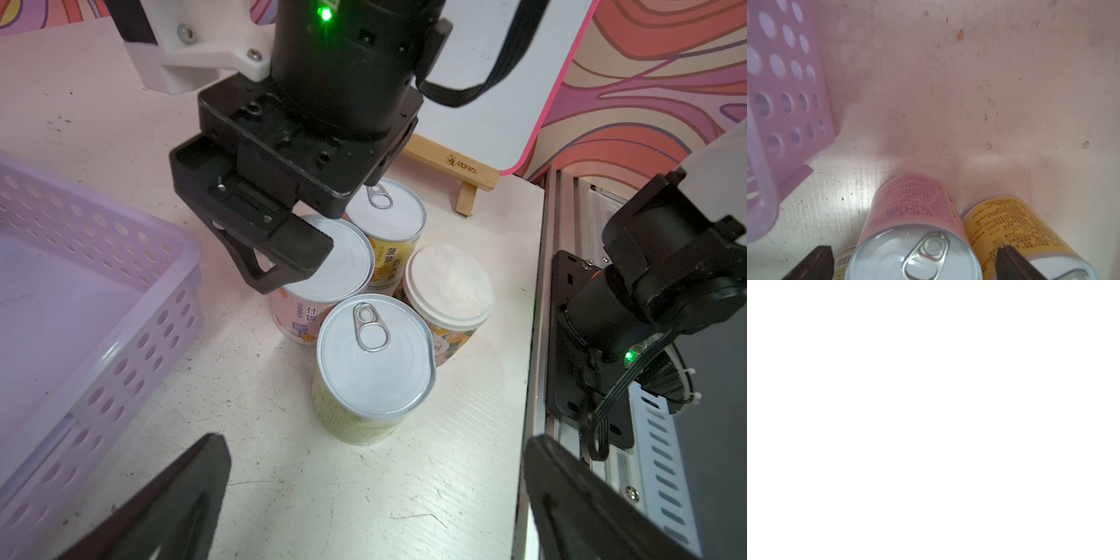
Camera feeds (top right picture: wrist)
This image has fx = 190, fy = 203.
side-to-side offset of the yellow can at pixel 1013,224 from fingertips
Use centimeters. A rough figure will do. Right 6 cm.
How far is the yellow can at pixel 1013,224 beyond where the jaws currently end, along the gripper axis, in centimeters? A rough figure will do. Approximately 3 cm.
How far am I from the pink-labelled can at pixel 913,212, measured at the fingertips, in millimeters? Approximately 21 mm.
